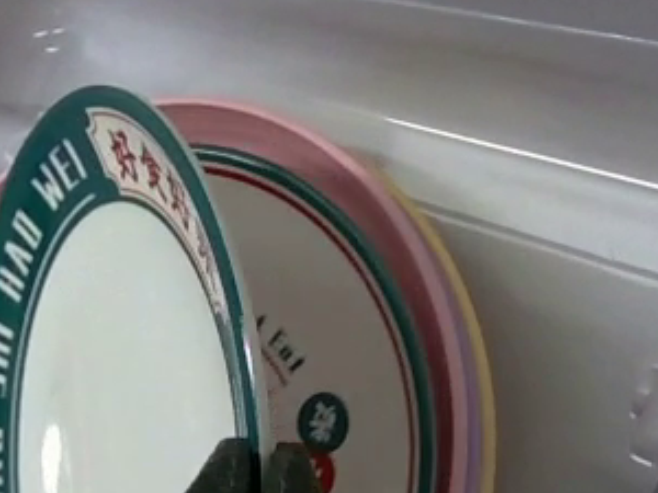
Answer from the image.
Looking through the camera, the surface at (x=159, y=132) is about 17.3 cm away.
Looking through the camera, the surface at (x=341, y=123) is about 28.3 cm away.
Looking through the camera, the surface at (x=207, y=215) is about 15.7 cm away.
Looking through the camera, the surface at (x=51, y=20) is about 35.7 cm away.
Looking through the camera, the surface at (x=529, y=44) is about 22.3 cm away.
